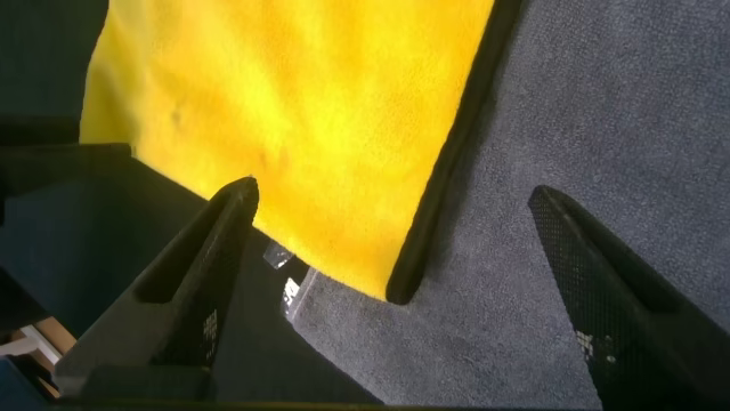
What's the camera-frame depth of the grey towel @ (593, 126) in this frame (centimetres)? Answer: around 15.7 cm
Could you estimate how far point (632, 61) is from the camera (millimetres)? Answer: around 148 mm
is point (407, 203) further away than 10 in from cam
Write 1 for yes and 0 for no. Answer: 0
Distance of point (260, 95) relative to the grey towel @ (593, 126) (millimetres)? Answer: around 173 mm
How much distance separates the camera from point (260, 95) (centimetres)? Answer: around 21.9 cm
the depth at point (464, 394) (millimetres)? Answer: around 190 mm
